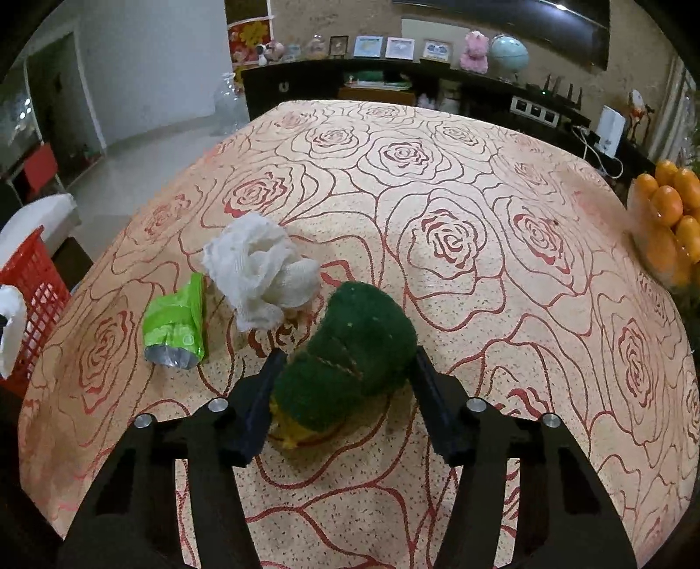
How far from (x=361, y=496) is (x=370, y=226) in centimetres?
16.9

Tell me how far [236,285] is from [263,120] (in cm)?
40.4

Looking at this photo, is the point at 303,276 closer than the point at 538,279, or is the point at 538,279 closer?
the point at 303,276

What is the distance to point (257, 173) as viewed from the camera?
0.251 metres

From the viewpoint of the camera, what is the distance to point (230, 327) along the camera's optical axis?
0.142 m

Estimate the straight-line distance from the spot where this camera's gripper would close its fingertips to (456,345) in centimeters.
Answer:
5.7

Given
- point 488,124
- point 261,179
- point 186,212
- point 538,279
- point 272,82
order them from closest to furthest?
point 538,279 < point 186,212 < point 261,179 < point 488,124 < point 272,82

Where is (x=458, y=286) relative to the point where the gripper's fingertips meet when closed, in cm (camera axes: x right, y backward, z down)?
(6.7, -2.8, -3.7)

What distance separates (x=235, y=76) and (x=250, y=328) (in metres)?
1.979

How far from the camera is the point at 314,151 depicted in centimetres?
27.8

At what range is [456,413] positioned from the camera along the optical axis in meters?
0.073

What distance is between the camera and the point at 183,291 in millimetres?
137

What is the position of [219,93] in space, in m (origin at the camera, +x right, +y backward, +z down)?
(-0.840, -1.272, -1.274)

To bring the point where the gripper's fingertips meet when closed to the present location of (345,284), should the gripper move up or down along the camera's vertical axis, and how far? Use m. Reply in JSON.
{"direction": "up", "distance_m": 0.038}

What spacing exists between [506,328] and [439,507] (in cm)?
10.4

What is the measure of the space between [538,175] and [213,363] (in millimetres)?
394

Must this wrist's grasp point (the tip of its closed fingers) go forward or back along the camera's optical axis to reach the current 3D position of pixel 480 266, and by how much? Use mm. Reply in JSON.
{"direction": "forward", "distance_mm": 38}

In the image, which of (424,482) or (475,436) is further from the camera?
(424,482)

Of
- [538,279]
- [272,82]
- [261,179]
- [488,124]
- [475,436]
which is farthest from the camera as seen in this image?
[272,82]

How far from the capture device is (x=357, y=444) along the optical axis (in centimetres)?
10.5

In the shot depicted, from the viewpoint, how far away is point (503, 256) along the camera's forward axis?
0.568 ft

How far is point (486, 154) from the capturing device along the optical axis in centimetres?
28.8

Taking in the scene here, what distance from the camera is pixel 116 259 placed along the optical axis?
18.2cm

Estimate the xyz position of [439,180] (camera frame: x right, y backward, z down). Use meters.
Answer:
(0.087, -0.235, -0.103)

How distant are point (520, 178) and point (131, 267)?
41.1 cm

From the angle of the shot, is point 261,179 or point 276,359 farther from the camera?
point 261,179

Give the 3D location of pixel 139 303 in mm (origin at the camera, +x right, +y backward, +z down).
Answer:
(-151, -153, 11)
